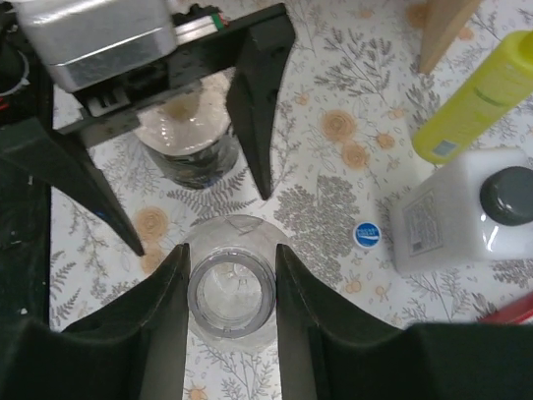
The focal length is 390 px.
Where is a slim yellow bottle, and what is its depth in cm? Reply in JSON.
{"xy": [519, 65], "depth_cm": 26.3}
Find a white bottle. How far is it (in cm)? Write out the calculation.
Position in the image: (480, 207)
Edges: (462, 153), (477, 261)
Apparent size = √((477 − 462)² + (261 − 153)²) = 109 px
Actual size ≈ 7.1 cm
Depth = focal length × actual size ÷ apparent size = 390 × 7.1 ÷ 109 = 25.4 cm
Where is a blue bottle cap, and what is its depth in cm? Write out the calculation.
Position in the image: (367, 234)
Edges: (353, 235), (381, 235)
Apparent size = 381 − 353 = 28 px
Actual size ≈ 2.7 cm
Depth = focal length × actual size ÷ apparent size = 390 × 2.7 ÷ 28 = 37.6 cm
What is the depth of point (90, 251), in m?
0.423
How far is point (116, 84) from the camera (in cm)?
20.0
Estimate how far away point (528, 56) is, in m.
0.260
